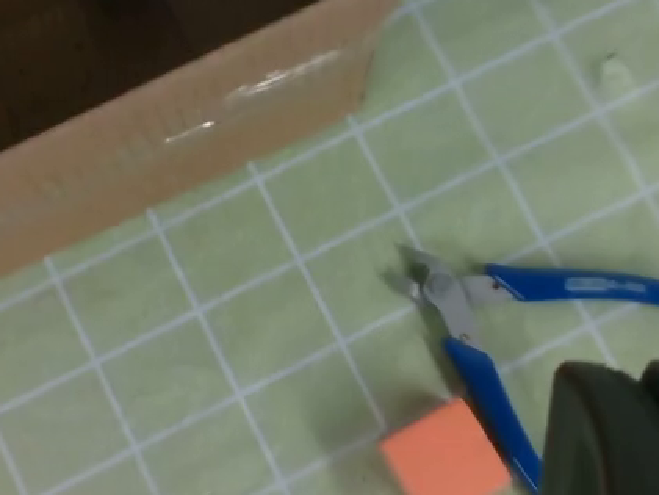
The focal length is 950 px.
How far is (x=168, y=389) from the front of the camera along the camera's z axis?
39.6cm

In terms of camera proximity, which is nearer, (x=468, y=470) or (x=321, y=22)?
(x=321, y=22)

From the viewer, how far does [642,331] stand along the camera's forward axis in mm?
405

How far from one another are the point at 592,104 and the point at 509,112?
35mm

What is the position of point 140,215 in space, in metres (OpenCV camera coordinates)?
(-0.082, -0.014, 0.408)

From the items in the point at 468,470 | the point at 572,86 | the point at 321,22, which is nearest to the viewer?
the point at 321,22

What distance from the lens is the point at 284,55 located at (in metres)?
0.30

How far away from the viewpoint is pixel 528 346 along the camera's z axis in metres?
0.40

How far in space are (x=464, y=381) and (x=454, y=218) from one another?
0.07 m

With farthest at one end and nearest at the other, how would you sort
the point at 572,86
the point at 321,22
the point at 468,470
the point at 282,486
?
the point at 572,86 → the point at 282,486 → the point at 468,470 → the point at 321,22

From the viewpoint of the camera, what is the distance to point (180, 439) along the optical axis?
1.287ft

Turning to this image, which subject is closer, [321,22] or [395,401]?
[321,22]

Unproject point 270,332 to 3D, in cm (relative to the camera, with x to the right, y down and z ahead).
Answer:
(-2.5, 3.6, 40.1)

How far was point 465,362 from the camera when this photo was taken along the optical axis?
39.5 cm

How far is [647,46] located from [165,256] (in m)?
0.23

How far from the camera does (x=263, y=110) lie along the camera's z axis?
13.50 inches

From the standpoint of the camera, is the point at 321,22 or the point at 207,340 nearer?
the point at 321,22

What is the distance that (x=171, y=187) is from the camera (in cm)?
38.8

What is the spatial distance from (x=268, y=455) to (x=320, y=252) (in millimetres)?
88

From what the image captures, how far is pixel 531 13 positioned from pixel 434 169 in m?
0.08

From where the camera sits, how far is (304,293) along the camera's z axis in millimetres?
404

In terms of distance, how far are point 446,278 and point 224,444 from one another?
11.6 cm

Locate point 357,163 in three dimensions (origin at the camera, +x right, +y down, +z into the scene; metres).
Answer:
(0.012, -0.037, 0.415)
